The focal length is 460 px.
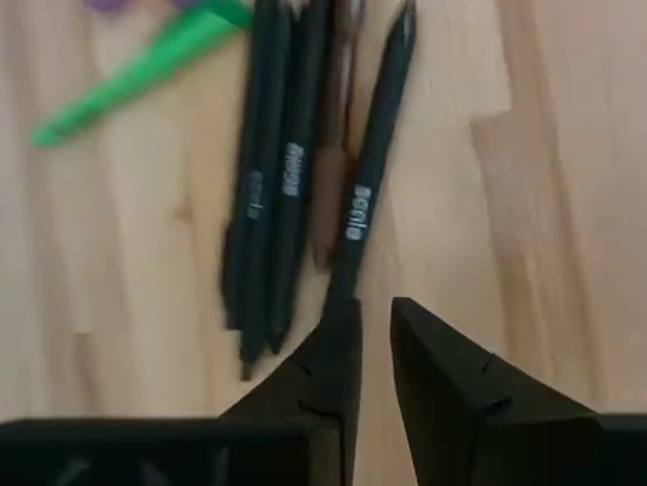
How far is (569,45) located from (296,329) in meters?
0.14

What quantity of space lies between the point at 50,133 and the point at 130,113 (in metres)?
0.05

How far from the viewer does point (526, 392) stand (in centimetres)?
6.2

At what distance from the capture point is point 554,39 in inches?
5.51

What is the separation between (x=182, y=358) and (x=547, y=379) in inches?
6.36

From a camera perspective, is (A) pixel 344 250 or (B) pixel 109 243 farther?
(B) pixel 109 243

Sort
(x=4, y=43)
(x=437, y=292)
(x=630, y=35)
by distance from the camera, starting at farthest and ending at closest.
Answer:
(x=4, y=43)
(x=437, y=292)
(x=630, y=35)

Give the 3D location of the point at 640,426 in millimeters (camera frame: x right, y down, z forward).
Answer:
(24, 14, 34)

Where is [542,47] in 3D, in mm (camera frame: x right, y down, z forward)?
(69, -61, 142)

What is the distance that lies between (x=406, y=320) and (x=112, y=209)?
0.642 ft

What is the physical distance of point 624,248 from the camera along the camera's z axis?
0.446 ft

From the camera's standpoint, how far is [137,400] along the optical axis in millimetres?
242

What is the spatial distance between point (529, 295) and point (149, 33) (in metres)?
0.20

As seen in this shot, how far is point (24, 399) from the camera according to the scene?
0.29 m

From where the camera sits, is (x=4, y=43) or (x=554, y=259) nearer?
(x=554, y=259)

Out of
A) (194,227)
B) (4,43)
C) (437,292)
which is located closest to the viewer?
(437,292)

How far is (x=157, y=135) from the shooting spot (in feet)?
0.72

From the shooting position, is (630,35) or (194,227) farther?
(194,227)

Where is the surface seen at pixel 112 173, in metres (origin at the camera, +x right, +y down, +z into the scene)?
(-0.106, -0.035, 0.236)

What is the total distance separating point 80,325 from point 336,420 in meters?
0.24

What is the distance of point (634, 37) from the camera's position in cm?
13.0

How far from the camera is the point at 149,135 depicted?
22.3 centimetres

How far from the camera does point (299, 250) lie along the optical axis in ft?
0.61
